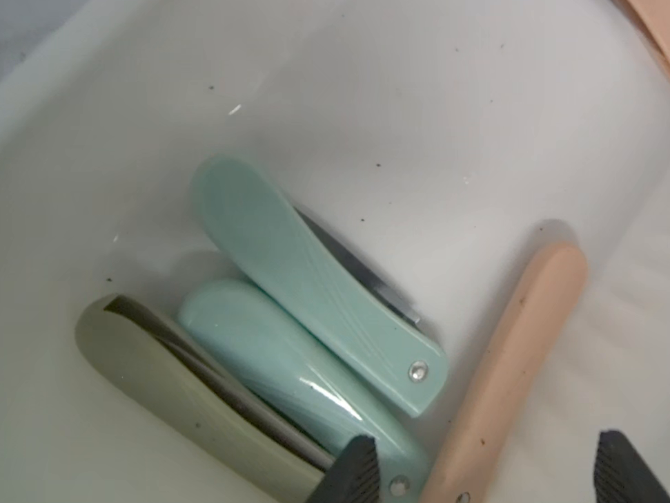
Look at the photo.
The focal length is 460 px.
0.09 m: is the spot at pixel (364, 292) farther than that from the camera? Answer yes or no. Yes.
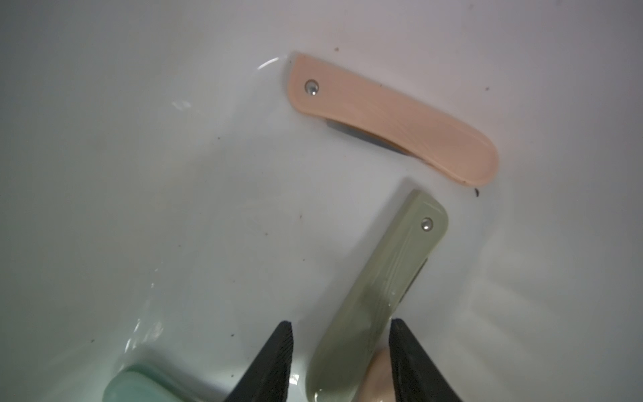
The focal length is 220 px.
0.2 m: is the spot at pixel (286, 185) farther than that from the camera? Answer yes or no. No.
